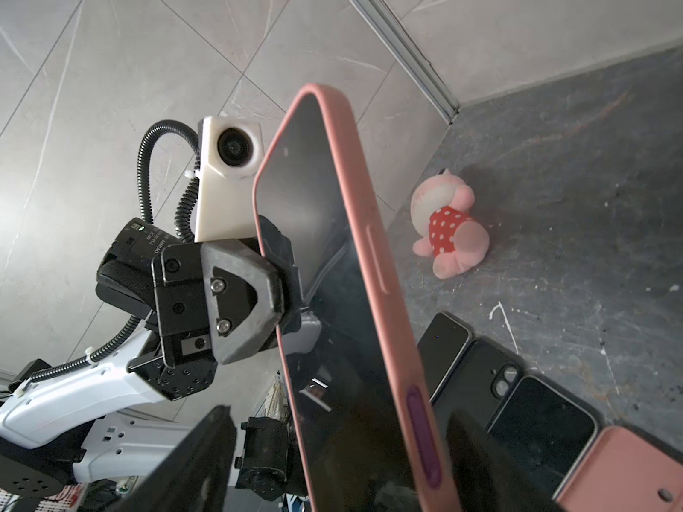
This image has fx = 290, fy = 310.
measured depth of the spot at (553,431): 10.7 inches.
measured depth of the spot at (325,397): 3.8 inches.
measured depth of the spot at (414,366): 2.5 inches.
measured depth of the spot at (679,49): 14.1 inches.
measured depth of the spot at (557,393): 11.2 inches.
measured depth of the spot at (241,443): 16.4 inches.
